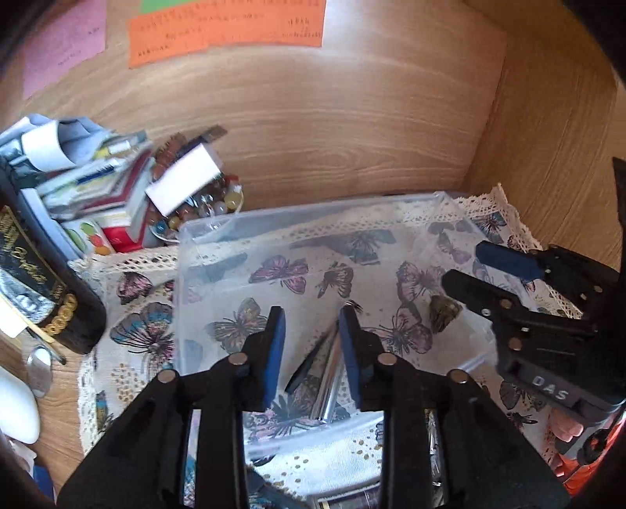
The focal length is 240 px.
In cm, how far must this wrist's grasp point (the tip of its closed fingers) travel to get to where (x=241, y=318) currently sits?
9.3

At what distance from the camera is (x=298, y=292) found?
22.1 centimetres

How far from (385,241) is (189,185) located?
22.1cm

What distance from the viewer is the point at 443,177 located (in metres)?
0.38

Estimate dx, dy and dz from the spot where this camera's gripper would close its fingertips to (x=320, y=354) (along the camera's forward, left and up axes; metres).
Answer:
(0.048, -0.006, -0.045)

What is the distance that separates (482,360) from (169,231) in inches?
13.09

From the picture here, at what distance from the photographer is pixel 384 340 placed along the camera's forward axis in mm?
193

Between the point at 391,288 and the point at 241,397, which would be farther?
the point at 391,288

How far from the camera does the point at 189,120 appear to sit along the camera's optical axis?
21.2 centimetres

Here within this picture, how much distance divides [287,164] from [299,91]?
9.7 cm

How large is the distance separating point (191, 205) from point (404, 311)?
0.769 feet

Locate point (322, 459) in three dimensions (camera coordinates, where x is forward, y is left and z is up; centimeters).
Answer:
(12.4, -0.7, -14.7)

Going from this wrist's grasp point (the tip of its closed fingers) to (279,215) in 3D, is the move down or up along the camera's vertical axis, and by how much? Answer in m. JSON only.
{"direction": "up", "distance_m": 0.065}

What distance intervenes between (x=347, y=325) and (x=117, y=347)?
0.666 ft

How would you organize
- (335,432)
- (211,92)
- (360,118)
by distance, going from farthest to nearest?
(360,118)
(211,92)
(335,432)

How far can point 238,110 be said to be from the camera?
0.22 metres

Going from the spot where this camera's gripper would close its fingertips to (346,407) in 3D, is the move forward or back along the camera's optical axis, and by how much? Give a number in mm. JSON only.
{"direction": "forward", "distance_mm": 22}

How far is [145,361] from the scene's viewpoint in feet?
0.49

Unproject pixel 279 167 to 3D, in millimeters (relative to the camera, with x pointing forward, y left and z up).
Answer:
(293, 43, 110)

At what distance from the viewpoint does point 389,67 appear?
22.1 centimetres

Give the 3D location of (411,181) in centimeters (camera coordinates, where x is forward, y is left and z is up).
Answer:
(37.1, -16.6, 12.2)

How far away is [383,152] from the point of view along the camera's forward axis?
31.8 cm

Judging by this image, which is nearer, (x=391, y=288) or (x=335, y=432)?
(x=335, y=432)

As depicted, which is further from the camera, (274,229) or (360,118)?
(360,118)

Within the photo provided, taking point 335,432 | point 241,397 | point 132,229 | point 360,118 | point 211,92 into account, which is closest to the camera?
point 241,397

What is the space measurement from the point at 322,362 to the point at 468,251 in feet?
0.58

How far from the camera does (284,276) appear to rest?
23.2 cm
